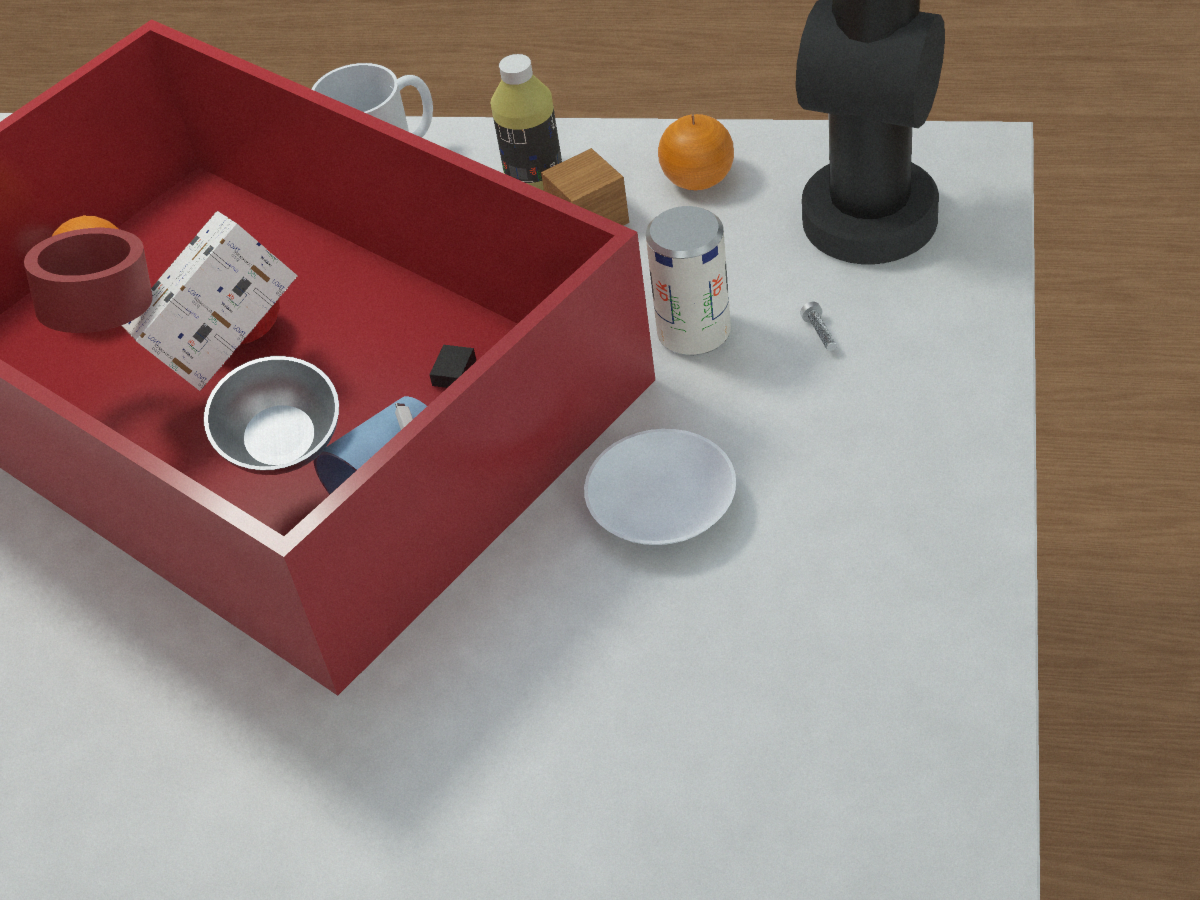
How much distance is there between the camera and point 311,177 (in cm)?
164.8

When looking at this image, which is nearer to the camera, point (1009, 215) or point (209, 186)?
point (1009, 215)

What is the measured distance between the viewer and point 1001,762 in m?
1.220

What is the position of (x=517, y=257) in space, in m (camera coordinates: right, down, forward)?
(-0.072, -0.167, 1.503)

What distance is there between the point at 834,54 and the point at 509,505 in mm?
467

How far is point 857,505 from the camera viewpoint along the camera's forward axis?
4.567 feet

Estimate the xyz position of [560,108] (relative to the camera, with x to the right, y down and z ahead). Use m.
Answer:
(-0.069, -0.596, 3.017)

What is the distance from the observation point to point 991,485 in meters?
1.391

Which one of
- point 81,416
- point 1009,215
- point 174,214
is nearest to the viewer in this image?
point 81,416

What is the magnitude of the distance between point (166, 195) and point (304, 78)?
146.7cm

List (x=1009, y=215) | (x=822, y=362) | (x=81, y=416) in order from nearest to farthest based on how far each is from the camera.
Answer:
(x=81, y=416)
(x=822, y=362)
(x=1009, y=215)

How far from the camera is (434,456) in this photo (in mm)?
1292

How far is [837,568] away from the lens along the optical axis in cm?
135.1

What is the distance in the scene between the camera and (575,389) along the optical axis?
1.412 meters

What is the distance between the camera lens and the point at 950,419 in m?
1.443

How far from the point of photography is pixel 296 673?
1341 mm

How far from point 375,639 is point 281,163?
1.828ft

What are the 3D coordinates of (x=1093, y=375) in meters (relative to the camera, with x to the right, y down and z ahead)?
(0.700, -0.106, 2.455)

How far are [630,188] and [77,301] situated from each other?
551mm

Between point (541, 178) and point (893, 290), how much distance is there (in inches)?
14.52

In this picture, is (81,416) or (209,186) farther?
(209,186)

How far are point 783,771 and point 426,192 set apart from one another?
61.5 cm
